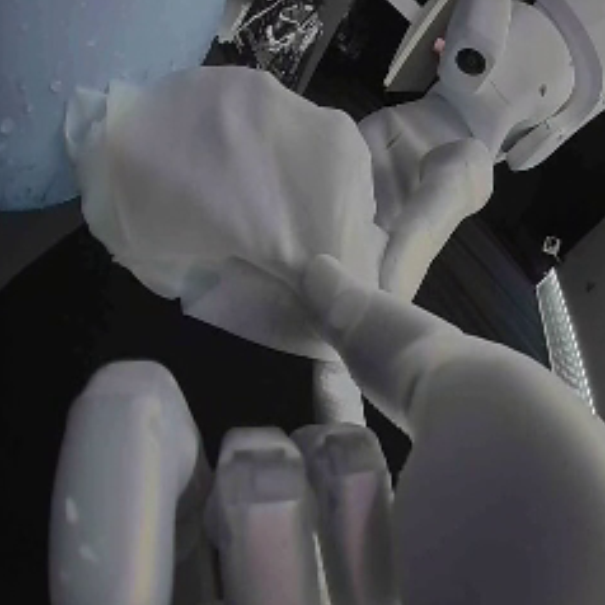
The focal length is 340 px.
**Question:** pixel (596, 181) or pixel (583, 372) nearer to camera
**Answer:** Pixel (583, 372).

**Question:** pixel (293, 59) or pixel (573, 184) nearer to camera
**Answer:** Pixel (293, 59).

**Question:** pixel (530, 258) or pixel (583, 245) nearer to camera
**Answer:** Pixel (583, 245).

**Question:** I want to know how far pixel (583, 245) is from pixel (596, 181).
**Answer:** Approximately 0.44m.

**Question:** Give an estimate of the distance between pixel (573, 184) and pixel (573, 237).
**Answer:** Approximately 0.36m.

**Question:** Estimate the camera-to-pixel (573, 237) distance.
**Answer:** Approximately 2.19m.

